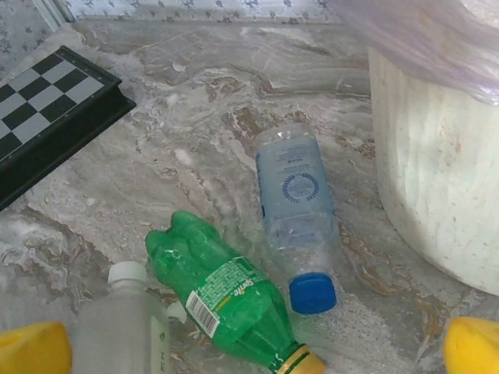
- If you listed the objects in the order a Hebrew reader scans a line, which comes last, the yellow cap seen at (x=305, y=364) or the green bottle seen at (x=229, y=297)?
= the green bottle
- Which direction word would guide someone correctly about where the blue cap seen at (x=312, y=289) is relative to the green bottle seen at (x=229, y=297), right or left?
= right
